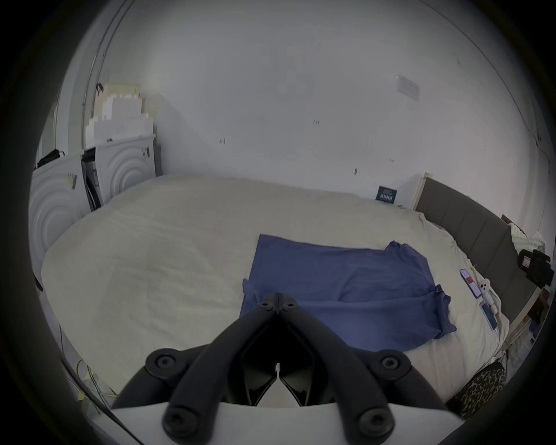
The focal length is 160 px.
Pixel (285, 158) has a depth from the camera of 108.0 centimeters.
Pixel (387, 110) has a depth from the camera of 81.1 centimeters.
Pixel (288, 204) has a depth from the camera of 76.1 centimeters.
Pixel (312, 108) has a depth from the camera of 90.0 centimeters.
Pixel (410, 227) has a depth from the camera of 70.2 centimeters.
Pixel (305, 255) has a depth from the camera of 45.5 centimeters.
